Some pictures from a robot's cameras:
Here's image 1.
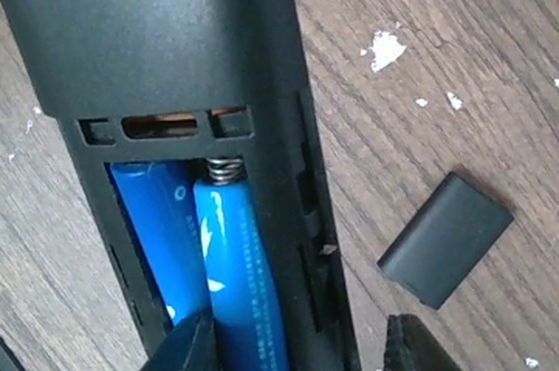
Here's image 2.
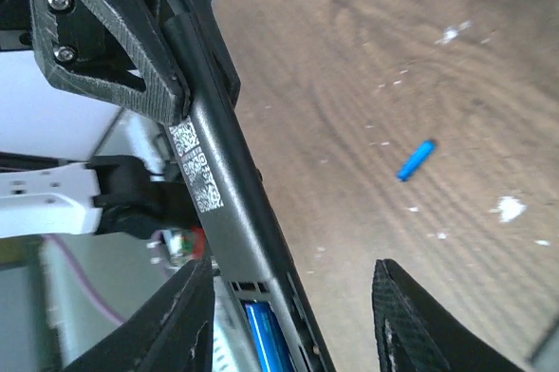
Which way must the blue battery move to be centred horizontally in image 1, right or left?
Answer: Right.
